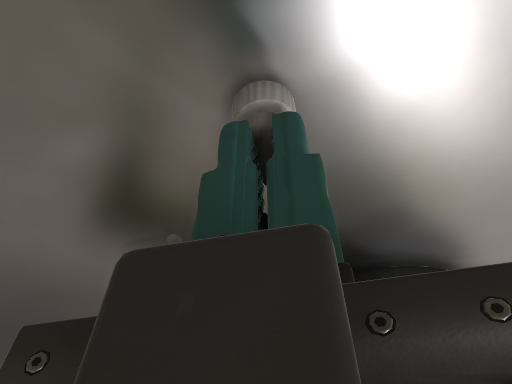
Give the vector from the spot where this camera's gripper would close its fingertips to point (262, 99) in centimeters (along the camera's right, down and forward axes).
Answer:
(-0.2, -1.8, -0.2)

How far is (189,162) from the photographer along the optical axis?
0.199 m

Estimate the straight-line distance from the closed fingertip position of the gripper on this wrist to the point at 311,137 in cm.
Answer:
4.0

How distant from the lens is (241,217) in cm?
10.8

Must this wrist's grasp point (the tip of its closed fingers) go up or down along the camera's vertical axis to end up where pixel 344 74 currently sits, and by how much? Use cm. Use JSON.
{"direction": "up", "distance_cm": 3.1}

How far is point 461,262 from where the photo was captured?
0.271 m

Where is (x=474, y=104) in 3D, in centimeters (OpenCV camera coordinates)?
(9.5, -3.8, 17.8)

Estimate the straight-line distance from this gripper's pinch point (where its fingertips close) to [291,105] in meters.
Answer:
0.020

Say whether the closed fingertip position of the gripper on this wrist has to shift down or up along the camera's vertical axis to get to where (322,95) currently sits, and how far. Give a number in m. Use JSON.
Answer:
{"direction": "up", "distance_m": 0.024}

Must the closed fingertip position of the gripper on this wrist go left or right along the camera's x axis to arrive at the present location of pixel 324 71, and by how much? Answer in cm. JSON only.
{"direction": "right", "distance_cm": 2.3}

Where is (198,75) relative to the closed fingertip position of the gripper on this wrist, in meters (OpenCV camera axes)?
(-0.027, -0.030, 0.007)

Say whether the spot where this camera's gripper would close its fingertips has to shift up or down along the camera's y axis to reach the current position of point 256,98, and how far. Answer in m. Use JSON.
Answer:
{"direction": "up", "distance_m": 0.019}

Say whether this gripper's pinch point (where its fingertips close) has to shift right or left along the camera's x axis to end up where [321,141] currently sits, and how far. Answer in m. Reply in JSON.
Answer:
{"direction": "right", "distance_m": 0.026}

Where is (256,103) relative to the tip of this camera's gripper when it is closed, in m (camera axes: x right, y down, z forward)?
(-0.004, -0.017, -0.002)

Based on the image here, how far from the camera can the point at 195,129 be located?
7.25 inches

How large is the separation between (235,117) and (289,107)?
0.070 feet

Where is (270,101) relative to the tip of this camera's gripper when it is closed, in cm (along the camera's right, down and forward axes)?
(0.1, -1.7, -0.2)

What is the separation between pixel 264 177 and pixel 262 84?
0.042m

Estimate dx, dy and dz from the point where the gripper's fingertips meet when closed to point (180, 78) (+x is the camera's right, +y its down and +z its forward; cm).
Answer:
(-3.5, -2.9, 0.8)
